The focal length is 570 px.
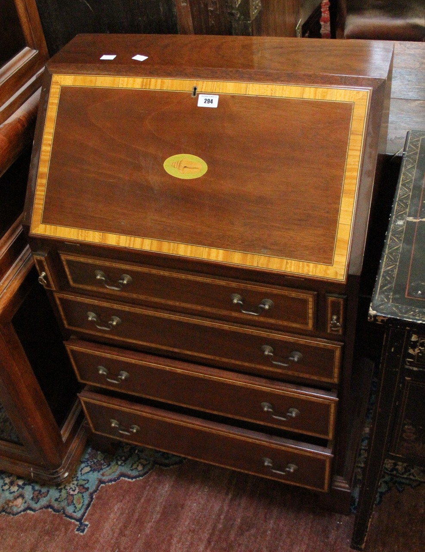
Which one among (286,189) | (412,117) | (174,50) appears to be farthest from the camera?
(412,117)

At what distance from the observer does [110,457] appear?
177cm

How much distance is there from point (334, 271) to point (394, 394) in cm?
27

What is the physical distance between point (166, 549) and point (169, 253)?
863 millimetres

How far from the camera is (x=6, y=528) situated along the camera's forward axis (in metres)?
1.63

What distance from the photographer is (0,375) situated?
1.40 m

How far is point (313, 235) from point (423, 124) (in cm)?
65

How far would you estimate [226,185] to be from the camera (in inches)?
44.9

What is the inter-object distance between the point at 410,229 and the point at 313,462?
2.14ft

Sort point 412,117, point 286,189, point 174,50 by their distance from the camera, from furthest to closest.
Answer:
point 412,117 > point 174,50 > point 286,189

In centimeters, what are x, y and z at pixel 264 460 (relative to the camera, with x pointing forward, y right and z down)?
(149, 13, 48)

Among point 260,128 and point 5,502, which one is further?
point 5,502

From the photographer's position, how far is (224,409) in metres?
1.44

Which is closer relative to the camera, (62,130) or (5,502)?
(62,130)

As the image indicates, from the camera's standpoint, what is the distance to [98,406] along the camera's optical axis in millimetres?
1591

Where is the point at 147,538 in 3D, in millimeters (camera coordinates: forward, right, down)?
(1566, -179, 717)

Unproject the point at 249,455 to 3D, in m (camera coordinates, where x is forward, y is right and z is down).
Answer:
(1.50, 0.10, 0.47)

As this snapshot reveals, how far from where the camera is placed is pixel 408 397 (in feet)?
3.63

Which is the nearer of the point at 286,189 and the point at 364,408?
the point at 286,189

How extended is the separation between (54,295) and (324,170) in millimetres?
717

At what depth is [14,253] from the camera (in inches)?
53.4

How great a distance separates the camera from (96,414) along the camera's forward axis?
1.62 m

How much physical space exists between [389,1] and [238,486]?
2.36 metres
